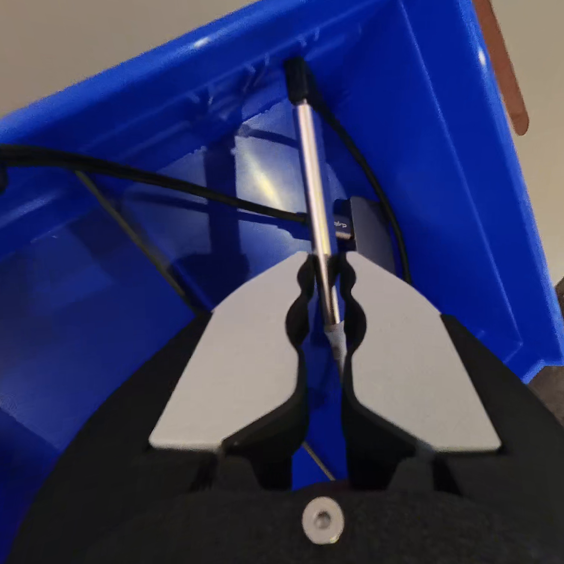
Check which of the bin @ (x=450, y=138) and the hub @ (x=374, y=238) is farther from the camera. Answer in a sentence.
Of the bin @ (x=450, y=138) and the hub @ (x=374, y=238), the one sitting further away is the hub.
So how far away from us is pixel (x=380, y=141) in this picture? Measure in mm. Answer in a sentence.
Looking through the camera, pixel (x=380, y=141) is about 195 mm away.
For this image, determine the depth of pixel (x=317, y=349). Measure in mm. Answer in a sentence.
From the viewpoint of this photo, pixel (x=317, y=349) is 242 mm away.
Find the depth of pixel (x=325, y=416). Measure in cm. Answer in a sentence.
Pixel (x=325, y=416) has a depth from the camera of 23.4 cm.
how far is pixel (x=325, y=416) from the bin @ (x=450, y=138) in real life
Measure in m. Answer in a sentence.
The estimated distance from pixel (x=325, y=416) to the bin @ (x=450, y=138) is 0.186 m.
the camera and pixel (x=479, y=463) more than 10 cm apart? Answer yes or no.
no
